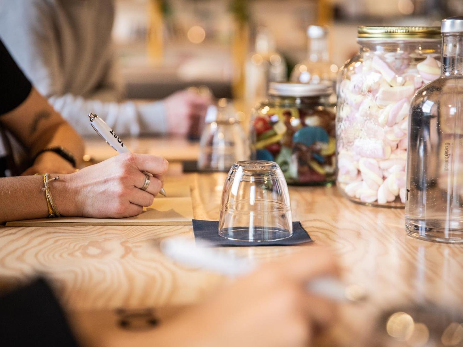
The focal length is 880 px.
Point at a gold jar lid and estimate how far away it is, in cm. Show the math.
Position in the image: (398, 32)
Endpoints: (357, 32), (439, 32)
Apparent size = 439 - 357 = 82 px
Real size ≈ 10.5 cm
Distance = focal length * real size / apparent size = 880 * 10.5 / 82 = 112.7 cm
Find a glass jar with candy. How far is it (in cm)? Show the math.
Position in the image: (380, 109)
Endpoints: (361, 203), (401, 26)
Apparent size = sqrt((401 - 361)^2 + (203 - 26)^2) = 181 px
Real size ≈ 23.6 cm
Distance = focal length * real size / apparent size = 880 * 23.6 / 181 = 114.7 cm
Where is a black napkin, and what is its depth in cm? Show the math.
Position in the image: (217, 240)
Endpoints: (193, 233), (312, 240)
Apparent size = sqrt((312 - 193)^2 + (240 - 233)^2) = 119 px
Real size ≈ 14.1 cm
Distance = focal length * real size / apparent size = 880 * 14.1 / 119 = 104.3 cm
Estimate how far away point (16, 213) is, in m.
1.092
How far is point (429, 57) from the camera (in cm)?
112.4
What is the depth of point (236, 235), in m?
1.020
